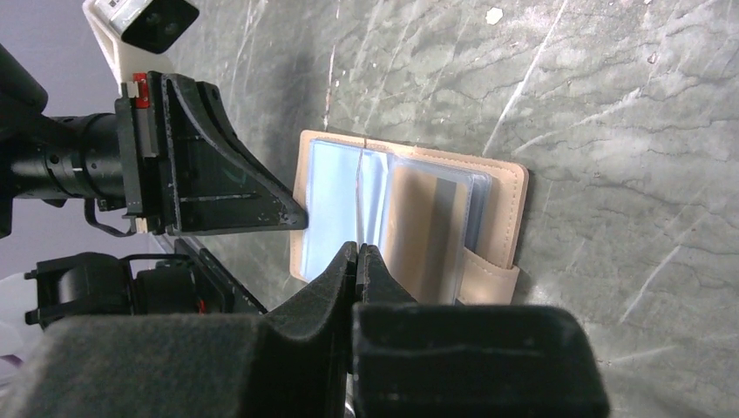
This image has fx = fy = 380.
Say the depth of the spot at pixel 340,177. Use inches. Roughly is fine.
9 in.
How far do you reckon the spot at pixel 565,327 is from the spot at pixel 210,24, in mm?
480 mm.
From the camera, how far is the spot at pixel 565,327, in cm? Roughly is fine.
3 cm.
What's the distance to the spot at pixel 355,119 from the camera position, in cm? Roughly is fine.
23 cm.
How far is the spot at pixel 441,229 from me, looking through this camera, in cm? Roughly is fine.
17 cm.
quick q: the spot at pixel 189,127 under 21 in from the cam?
Yes.
